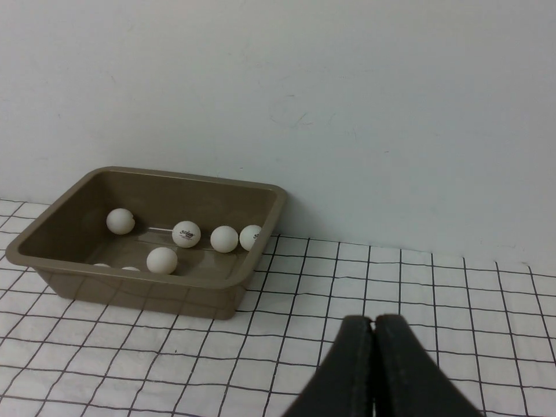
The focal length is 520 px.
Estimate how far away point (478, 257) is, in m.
0.796
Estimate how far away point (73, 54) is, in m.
0.704
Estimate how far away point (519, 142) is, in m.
0.674
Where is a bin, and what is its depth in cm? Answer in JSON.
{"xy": [194, 197], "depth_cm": 79.4}
